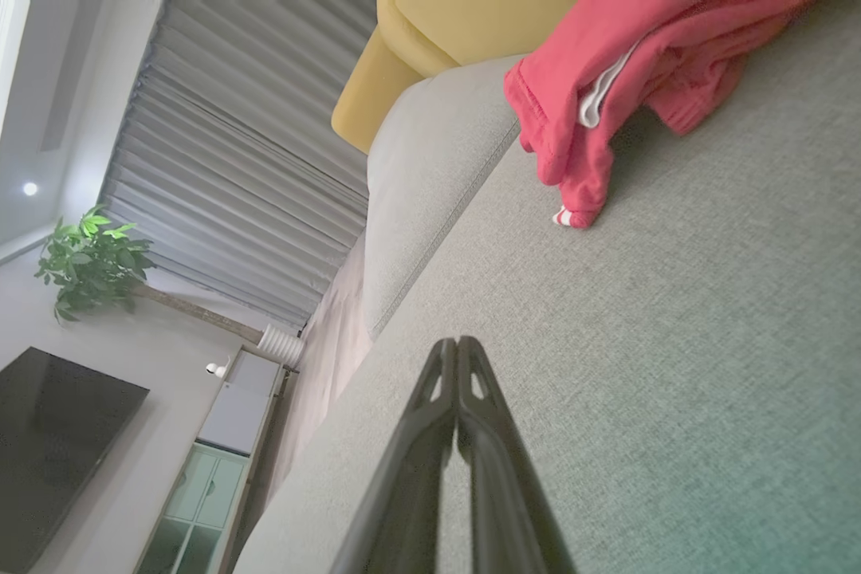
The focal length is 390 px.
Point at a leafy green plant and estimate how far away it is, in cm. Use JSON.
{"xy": [89, 259], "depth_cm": 269.1}
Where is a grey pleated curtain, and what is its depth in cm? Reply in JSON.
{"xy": [237, 184], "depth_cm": 344.3}
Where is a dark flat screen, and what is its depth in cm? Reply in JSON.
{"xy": [29, 454], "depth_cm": 190.4}
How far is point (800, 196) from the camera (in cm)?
13.0
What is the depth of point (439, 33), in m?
1.146
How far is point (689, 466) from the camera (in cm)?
12.5
